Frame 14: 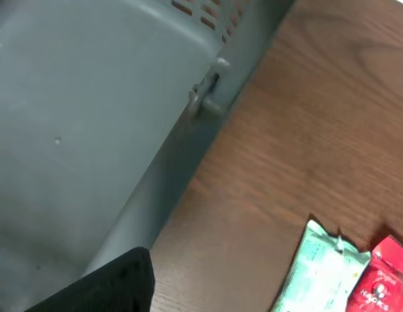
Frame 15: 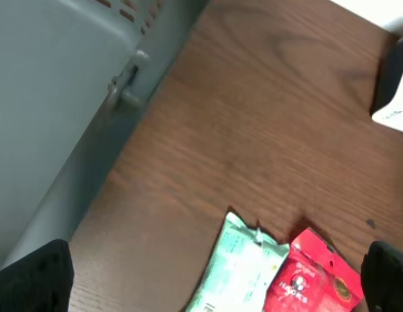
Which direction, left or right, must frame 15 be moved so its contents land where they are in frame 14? Right
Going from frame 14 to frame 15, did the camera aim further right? Yes
